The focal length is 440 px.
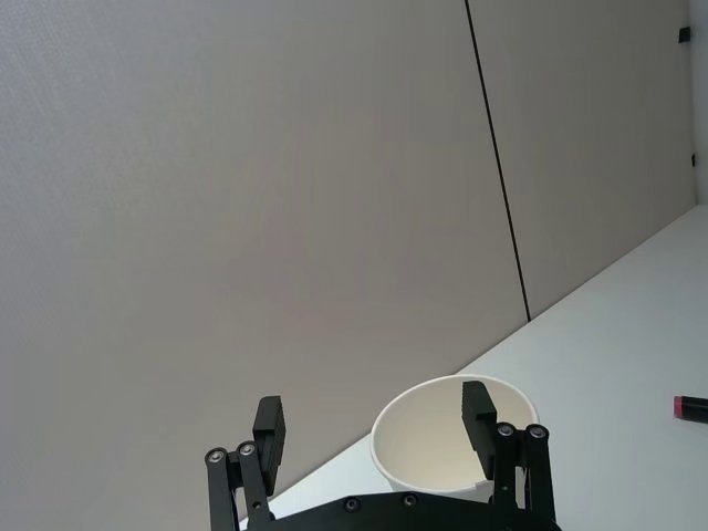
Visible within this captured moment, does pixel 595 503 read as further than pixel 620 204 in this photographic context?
No

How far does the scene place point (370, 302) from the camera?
39.8cm

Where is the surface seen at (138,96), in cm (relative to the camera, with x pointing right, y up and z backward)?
(-14.3, 10.7, -28.5)

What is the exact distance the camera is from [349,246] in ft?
1.245

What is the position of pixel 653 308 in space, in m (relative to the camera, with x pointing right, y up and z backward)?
(0.328, -0.054, -0.477)

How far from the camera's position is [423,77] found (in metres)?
0.399

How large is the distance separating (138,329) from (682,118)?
2.523 ft

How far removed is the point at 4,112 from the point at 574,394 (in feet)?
1.538

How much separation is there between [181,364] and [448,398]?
19.2cm

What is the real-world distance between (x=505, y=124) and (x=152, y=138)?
1.129 feet

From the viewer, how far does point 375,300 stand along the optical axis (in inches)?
15.76

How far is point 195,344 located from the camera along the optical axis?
0.322 m

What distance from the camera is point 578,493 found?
29.7 centimetres

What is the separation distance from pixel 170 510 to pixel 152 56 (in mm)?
326

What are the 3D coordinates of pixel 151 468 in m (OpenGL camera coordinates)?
(-0.150, -0.153, -0.315)

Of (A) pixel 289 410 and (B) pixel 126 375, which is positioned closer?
(B) pixel 126 375

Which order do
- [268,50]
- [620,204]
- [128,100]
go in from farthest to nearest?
[620,204] > [268,50] > [128,100]

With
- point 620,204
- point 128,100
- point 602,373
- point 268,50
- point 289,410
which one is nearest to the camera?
point 128,100

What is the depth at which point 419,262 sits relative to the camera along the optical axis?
0.421 metres

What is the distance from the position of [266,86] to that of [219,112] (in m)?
0.041

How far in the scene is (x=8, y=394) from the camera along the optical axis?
26.7 centimetres

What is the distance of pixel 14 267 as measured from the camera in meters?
0.261

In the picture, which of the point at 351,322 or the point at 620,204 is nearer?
the point at 351,322
